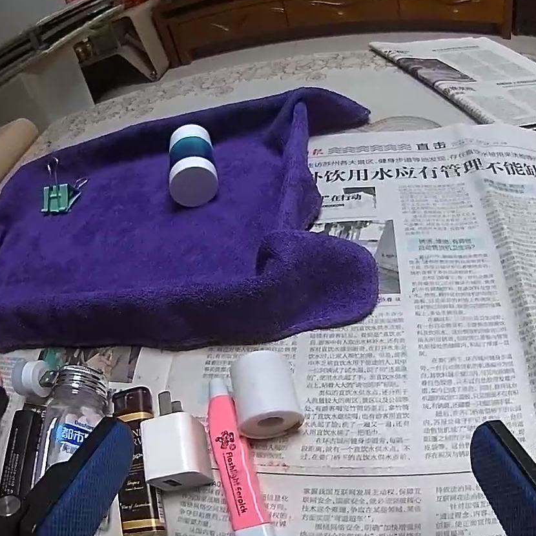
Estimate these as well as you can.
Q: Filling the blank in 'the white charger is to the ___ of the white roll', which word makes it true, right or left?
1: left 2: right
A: 1: left
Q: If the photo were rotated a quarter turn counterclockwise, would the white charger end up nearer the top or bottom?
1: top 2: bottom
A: 2: bottom
